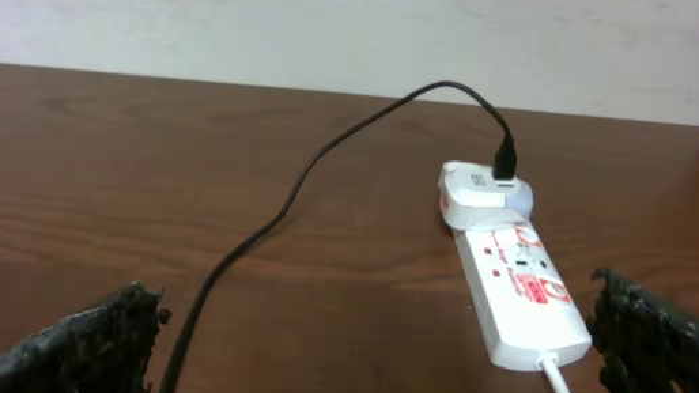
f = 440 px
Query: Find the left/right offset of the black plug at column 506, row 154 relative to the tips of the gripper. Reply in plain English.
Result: The lateral move that lines the hand up with the black plug at column 506, row 154 is 111 mm right.
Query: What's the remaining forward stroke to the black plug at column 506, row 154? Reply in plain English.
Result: Along the tool axis, the black plug at column 506, row 154 sits beyond the tool tip by 251 mm.
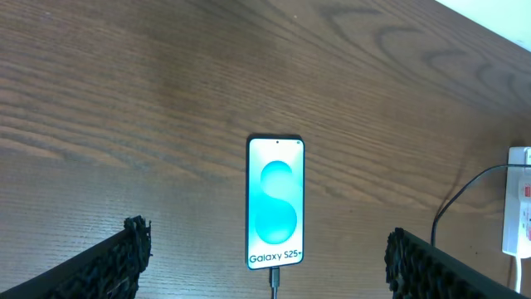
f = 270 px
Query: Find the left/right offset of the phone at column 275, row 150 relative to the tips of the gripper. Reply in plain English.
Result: The lateral move that lines the hand up with the phone at column 275, row 150 is 10 mm right.
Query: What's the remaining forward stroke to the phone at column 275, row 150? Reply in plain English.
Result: Along the tool axis, the phone at column 275, row 150 sits beyond the tool tip by 227 mm.
